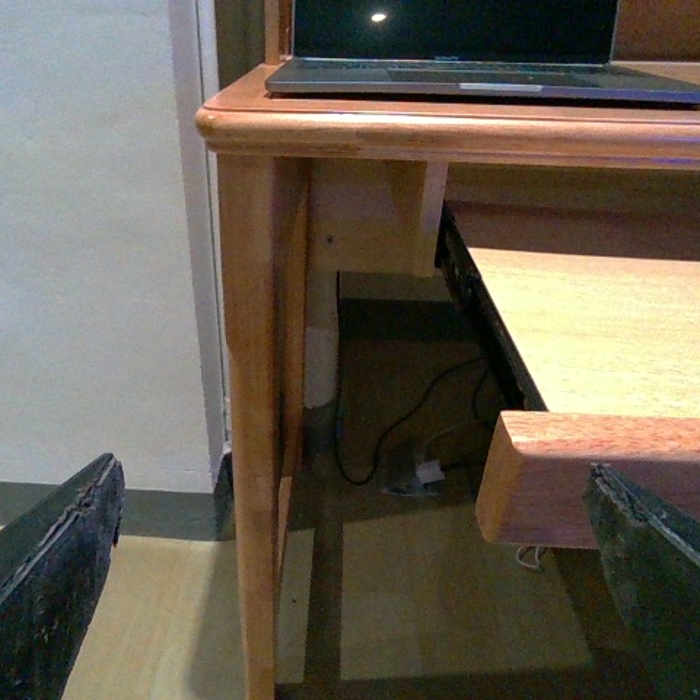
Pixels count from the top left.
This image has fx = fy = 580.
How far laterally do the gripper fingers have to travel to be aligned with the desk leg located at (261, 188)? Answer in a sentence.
To line the gripper up with the desk leg located at (261, 188), it needs to move 3.3 cm left.
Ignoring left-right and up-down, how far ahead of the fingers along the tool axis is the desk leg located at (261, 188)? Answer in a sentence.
To be level with the desk leg located at (261, 188), the gripper must still advance 29.6 cm.
